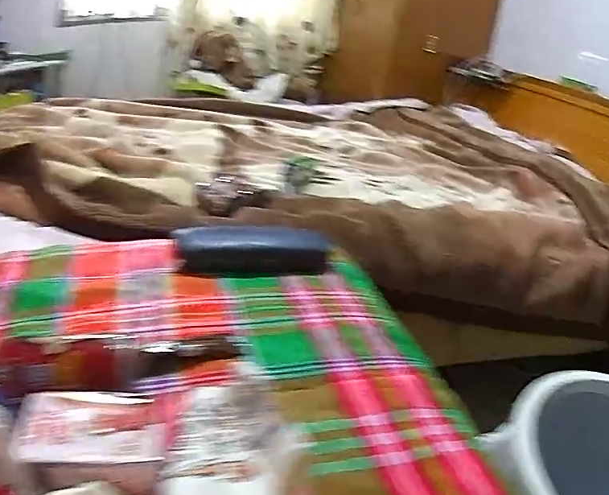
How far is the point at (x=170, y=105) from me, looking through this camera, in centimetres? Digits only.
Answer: 171.5
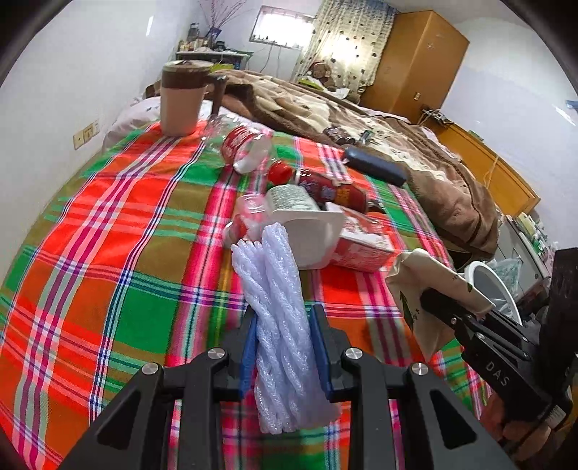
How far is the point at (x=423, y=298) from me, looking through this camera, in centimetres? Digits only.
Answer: 14.8
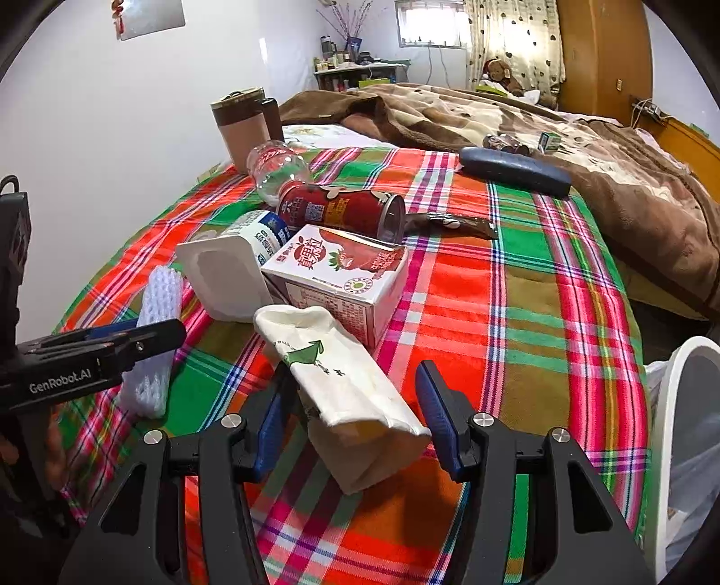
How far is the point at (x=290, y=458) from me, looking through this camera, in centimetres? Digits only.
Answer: 11.1
